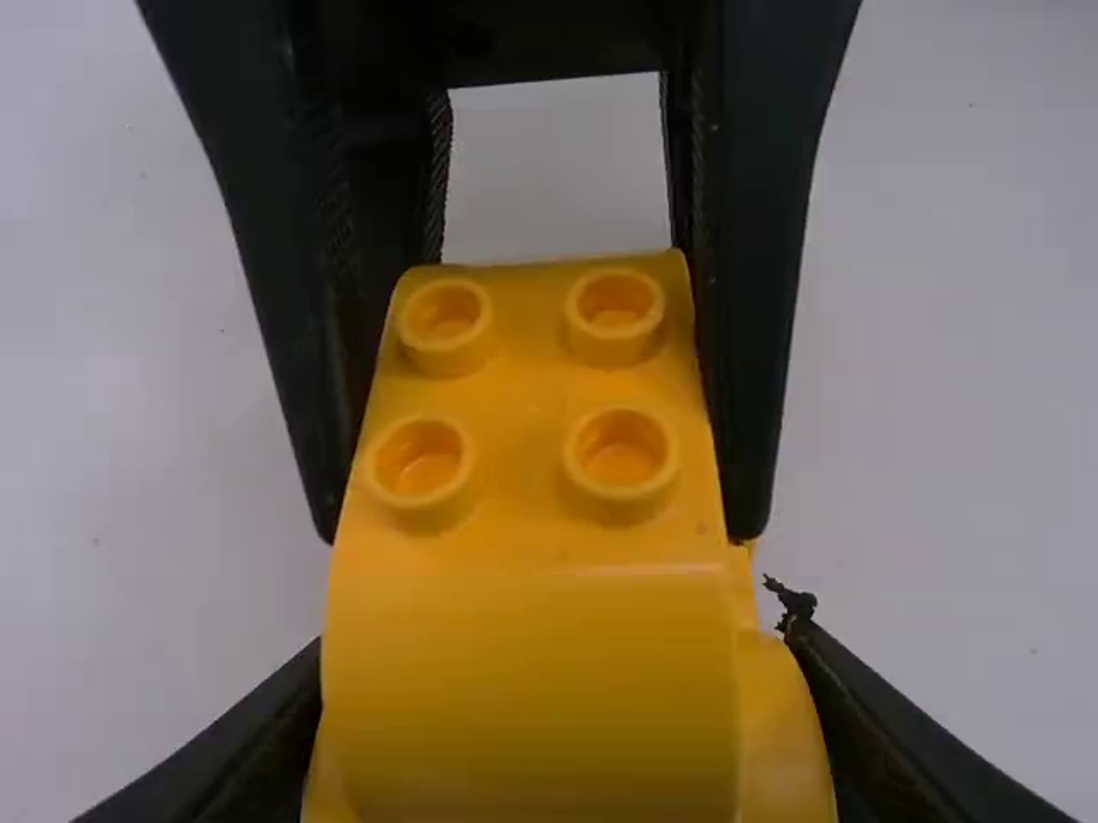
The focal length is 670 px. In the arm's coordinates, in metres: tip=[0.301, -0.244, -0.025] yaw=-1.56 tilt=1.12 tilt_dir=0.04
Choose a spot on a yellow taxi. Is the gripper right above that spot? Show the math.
Yellow taxi: pixel (524, 671)
Spot straight below the gripper: (567, 661)
Offset right in the picture ≈ -0.001 m
Offset up in the picture ≈ -0.013 m
Picture right, in the arm's axes = (cos(yaw), sin(yaw)) = (cos(-1.56), sin(-1.56)) = (0.011, -1.000)
Picture up, in the arm's axes = (-sin(yaw), cos(yaw)) = (1.000, 0.011)
Move = offset right × picture right + offset up × picture up = -0.001 × (0.011, -1.000) + (-0.013) × (1.000, 0.011) = (-0.013, 0.001) m
New position = tip + move = (0.301, -0.244) + (-0.013, 0.001) = (0.288, -0.243) m
Distance to move = √((-0.013)² + 0.001²) = 0.013 m
Lined up (within 0.02 m)? 0.013 < 0.02, so yes
